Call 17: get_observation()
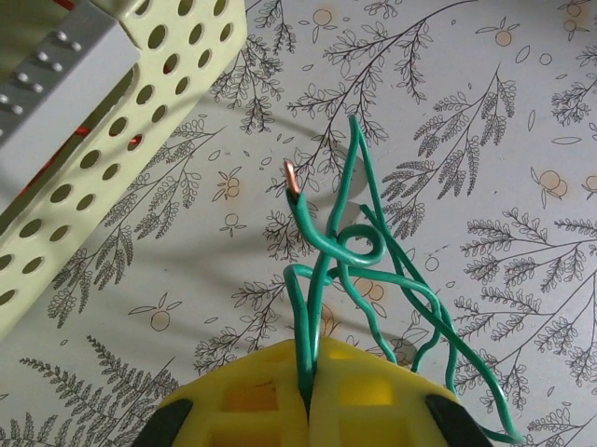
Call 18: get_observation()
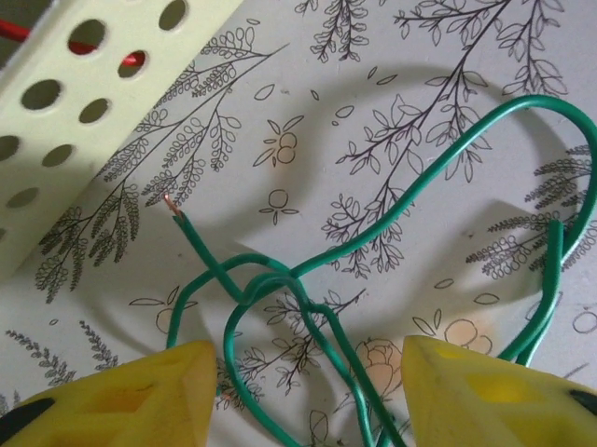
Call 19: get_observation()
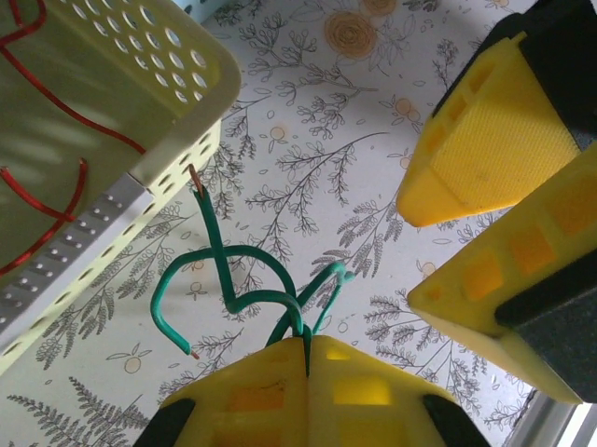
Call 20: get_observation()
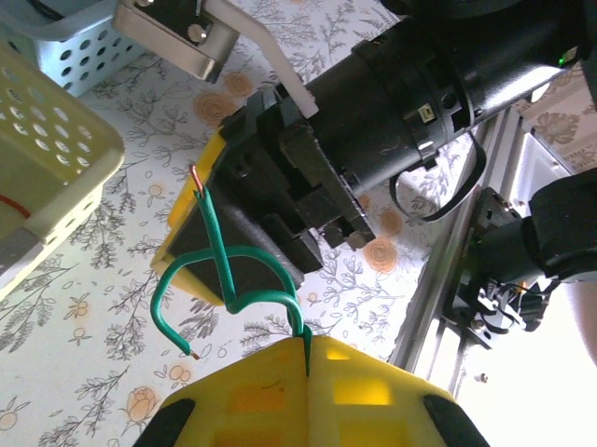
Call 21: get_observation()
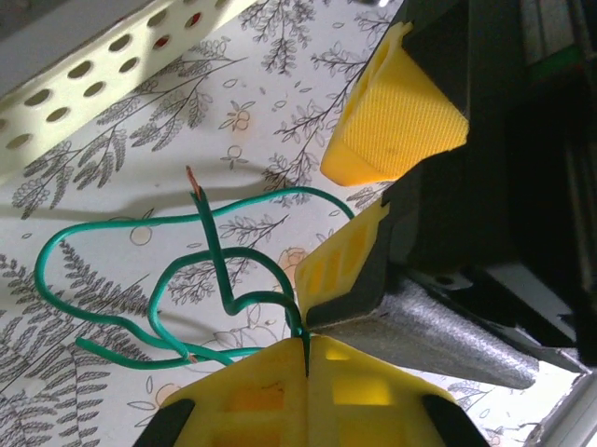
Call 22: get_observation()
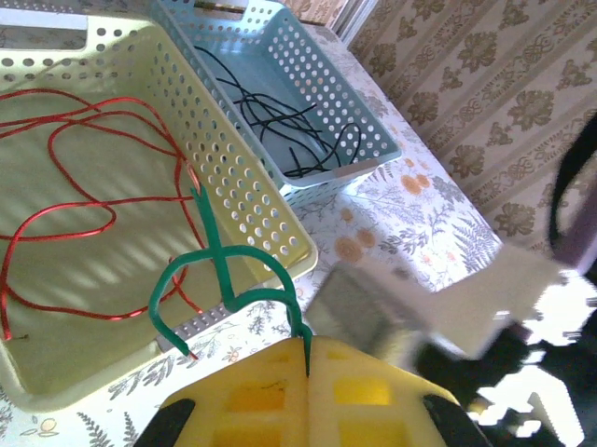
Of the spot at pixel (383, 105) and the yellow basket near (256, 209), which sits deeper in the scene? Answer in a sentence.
The spot at pixel (383, 105) is more distant.
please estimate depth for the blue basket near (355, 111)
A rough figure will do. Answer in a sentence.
It's roughly 0.48m from the lens.
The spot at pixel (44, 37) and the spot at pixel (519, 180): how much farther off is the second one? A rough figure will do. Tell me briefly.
Looks like 0.32m.
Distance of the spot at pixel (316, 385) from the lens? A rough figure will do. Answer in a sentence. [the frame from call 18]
I'd estimate 0.11m.
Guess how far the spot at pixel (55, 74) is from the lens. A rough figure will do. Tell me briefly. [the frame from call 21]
Somewhere near 0.10m.
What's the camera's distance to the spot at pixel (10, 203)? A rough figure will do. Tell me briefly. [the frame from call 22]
Somewhere near 0.28m.
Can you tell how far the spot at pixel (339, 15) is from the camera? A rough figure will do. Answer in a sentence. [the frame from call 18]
Its depth is about 0.10m.
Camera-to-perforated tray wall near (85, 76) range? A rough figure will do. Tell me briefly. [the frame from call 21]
0.11m.
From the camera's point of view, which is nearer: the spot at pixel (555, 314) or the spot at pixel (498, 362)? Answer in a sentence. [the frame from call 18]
It looks like the spot at pixel (498, 362) is nearer.
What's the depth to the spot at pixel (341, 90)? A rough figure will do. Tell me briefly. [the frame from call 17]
0.17m.
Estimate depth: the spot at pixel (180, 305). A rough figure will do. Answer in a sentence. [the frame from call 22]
I'd say 0.30m.
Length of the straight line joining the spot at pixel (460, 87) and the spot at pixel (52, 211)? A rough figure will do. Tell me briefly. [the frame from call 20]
roughly 0.18m
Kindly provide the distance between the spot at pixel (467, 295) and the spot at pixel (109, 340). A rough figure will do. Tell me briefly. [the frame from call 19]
Looks like 0.19m.
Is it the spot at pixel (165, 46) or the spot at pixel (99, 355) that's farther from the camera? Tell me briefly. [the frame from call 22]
The spot at pixel (165, 46), by depth.
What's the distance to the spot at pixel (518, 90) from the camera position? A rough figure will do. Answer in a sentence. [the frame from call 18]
It's about 0.09m away.
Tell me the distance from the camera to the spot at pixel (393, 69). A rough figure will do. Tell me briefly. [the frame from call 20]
0.14m or so.
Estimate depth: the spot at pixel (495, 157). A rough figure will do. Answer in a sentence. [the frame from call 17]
I'd say 0.17m.
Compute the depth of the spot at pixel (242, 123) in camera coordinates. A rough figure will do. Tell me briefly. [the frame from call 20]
Looks like 0.19m.
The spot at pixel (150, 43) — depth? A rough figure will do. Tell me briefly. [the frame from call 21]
Close to 0.12m.
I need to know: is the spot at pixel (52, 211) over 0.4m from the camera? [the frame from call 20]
no
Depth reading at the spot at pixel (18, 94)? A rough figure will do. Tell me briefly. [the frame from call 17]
0.08m from the camera.
